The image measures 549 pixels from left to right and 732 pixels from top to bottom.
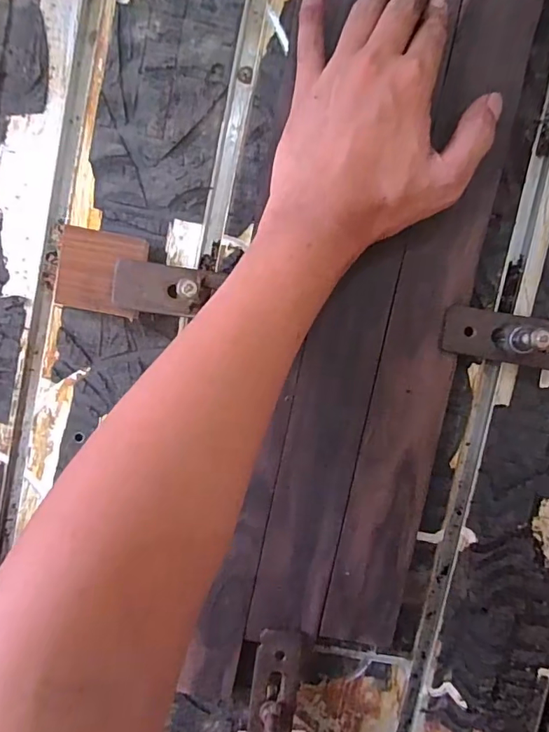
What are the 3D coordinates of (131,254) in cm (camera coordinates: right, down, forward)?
(-8.7, -6.6, 29.5)

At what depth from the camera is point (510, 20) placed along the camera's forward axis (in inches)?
11.81

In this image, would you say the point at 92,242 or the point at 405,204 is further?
the point at 92,242

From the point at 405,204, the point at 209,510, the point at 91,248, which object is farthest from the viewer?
the point at 91,248

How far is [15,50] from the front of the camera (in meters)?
0.309

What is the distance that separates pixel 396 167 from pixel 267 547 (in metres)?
0.241

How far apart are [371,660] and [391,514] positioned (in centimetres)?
11.1

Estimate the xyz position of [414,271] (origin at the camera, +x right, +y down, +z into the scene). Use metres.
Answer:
(0.089, -0.059, 0.305)

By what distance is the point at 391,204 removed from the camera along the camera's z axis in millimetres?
264

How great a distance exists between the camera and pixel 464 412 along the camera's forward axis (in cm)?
31.9

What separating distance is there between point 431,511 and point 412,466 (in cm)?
4.4

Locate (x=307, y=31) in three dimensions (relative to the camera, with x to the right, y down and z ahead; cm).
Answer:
(2.0, -19.4, 29.0)

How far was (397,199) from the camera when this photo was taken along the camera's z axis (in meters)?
0.263

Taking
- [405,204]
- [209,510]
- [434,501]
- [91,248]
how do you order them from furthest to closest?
[434,501] > [91,248] > [405,204] > [209,510]

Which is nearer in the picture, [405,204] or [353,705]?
[405,204]

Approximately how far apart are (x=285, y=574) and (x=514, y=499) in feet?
0.543

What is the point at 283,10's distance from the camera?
311mm

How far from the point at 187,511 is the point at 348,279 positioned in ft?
0.605

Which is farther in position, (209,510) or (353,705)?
(353,705)

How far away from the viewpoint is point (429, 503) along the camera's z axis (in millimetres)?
325

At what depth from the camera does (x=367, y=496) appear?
30.8 cm

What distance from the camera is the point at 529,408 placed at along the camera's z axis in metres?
0.320

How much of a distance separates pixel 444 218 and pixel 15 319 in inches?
11.10
